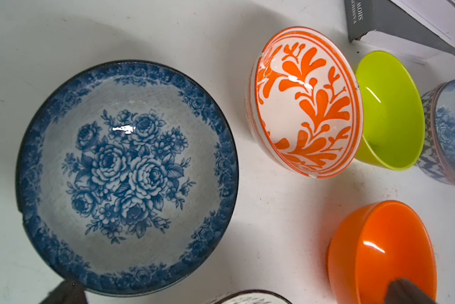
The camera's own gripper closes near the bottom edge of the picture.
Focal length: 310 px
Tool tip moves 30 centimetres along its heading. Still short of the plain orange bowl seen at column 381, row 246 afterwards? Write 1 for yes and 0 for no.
0
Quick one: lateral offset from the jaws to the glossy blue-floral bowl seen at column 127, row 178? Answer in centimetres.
left by 8
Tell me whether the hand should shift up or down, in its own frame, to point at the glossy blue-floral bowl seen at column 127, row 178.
down
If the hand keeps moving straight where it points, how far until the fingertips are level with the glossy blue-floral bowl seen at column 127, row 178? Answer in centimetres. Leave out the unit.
11
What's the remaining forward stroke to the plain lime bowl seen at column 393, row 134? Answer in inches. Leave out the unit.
9
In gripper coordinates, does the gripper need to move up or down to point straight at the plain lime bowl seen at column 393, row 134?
down
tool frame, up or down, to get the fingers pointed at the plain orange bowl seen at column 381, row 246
down
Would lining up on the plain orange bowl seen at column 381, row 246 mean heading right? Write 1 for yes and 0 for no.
1
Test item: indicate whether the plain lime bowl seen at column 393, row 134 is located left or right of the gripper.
right
